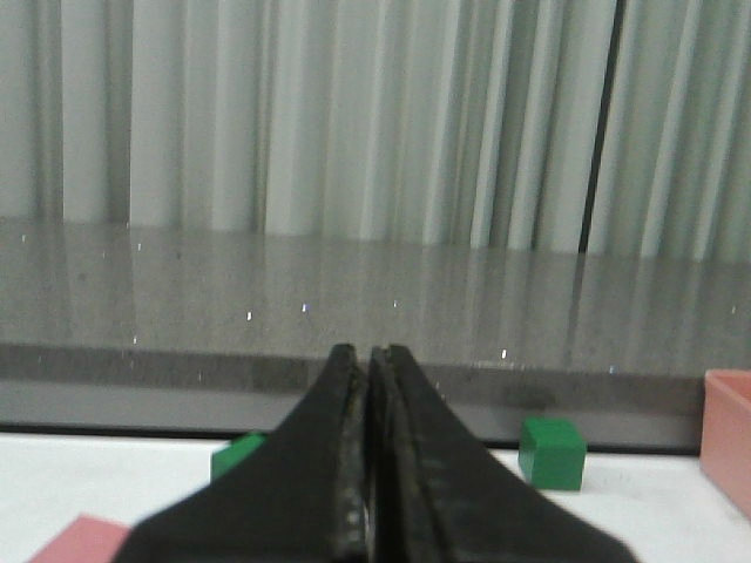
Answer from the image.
Prompt: Swinging the camera to the right, is the pink bin located at (725, 434) lost from view later or earlier than the middle of the current shot? Answer in JSON.
Response: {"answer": "later"}

Prompt: Which way should I slide the crop box to centre the pink bin located at (725, 434), right or left? Answer in JSON.
Response: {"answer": "right"}

Prompt: The green cube located at (552, 445) should sit in the middle of the final image. Trimming is not allowed, only adding canvas: which side, left or right? Answer in JSON.
Response: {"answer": "right"}

